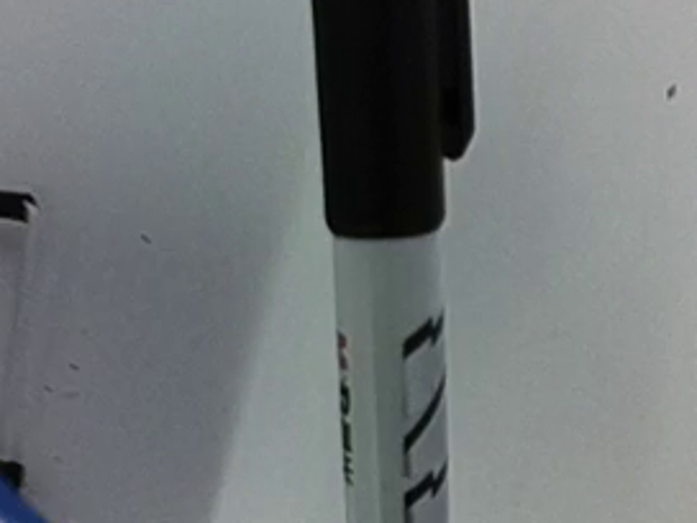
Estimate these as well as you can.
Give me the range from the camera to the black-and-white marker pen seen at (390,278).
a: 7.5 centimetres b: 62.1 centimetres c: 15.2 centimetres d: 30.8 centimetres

a

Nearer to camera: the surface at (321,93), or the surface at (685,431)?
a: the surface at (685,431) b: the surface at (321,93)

b

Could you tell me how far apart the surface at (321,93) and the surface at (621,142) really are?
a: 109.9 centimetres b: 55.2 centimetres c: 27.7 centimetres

c

